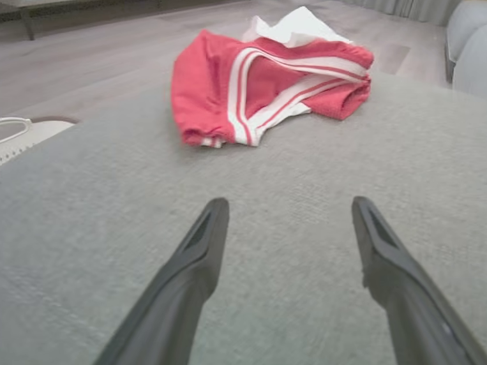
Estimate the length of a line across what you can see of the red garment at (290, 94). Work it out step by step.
Actual span ≈ 18.6 cm
Endpoints: (171, 86), (364, 100)
Apparent span = √((364 − 171)² + (100 − 86)²) = 194 px
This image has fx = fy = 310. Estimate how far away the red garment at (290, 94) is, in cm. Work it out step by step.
Depth = focal length × actual span / apparent span = 310 × 18.6 / 194 = 29.7 cm
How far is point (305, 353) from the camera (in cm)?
13.7
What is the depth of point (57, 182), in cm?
20.5
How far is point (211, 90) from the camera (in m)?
0.266
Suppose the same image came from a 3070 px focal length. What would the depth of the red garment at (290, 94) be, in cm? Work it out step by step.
Depth = focal length × actual span / apparent span = 3070 × 18.6 / 194 = 294.3 cm
